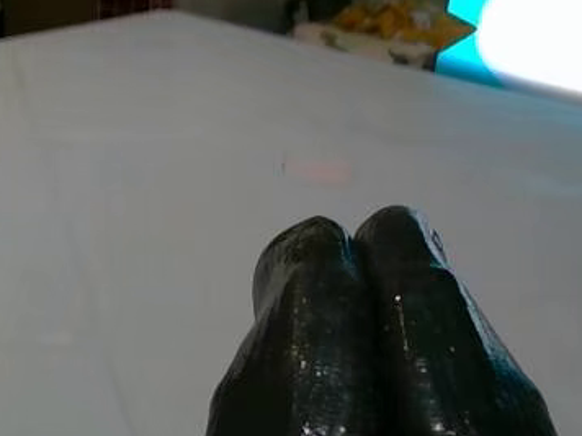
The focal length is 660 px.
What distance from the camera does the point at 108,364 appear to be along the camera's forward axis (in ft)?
0.816

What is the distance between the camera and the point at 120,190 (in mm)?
389

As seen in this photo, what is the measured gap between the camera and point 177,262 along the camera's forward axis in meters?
0.323

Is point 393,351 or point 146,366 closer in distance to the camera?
point 393,351

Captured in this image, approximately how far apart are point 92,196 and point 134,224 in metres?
0.040

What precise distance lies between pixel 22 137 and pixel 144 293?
208 millimetres

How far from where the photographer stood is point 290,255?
83 mm

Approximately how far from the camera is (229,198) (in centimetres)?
39.8

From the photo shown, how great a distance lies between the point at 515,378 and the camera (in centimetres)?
6.5

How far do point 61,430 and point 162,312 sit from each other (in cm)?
7.5

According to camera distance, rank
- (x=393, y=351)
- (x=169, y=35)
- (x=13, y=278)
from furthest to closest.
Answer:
(x=169, y=35) → (x=13, y=278) → (x=393, y=351)

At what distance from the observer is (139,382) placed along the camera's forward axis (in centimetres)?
24.1

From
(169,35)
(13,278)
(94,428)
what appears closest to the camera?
(94,428)

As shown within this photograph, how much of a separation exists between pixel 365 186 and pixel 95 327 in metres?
0.224

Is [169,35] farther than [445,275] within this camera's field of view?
Yes

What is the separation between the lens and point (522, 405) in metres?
0.062

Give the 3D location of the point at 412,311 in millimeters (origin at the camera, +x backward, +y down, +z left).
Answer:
(-68, 10, -12)

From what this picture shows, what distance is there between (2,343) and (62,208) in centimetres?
12.0

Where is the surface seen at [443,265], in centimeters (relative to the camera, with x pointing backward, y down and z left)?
(-8.2, 0.6, -1.9)

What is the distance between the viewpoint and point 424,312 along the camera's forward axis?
0.067 metres

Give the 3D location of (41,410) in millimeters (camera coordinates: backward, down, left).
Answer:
(-223, 64, 83)

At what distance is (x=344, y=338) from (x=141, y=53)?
772 millimetres
